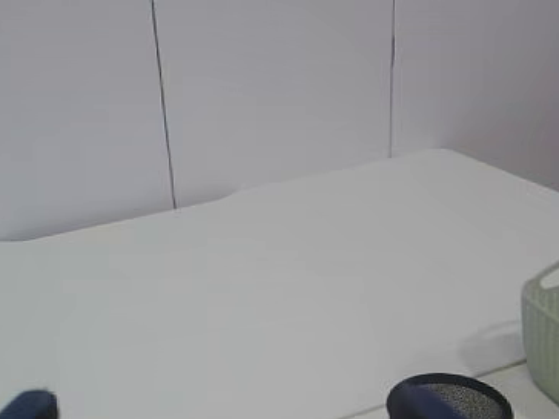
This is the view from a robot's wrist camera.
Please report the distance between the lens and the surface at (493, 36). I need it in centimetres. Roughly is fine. 131 centimetres
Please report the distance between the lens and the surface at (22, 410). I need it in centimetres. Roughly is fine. 10 centimetres
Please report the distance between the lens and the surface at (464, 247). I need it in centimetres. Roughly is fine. 99 centimetres
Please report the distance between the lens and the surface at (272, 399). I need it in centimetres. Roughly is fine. 70 centimetres
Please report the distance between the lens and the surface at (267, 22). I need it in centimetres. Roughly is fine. 113 centimetres
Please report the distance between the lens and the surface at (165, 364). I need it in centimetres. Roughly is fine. 76 centimetres
